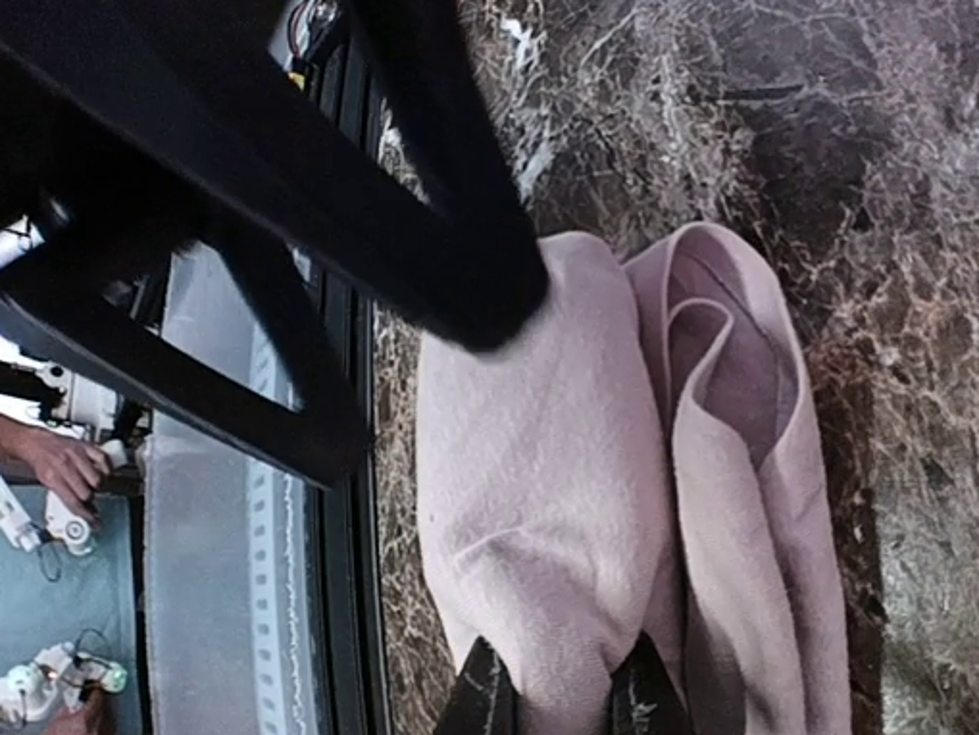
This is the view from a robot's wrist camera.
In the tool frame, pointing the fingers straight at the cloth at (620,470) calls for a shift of 0.7 centimeters to the right and 3.5 centimeters up.
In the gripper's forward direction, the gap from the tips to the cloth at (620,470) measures 0.7 centimeters.
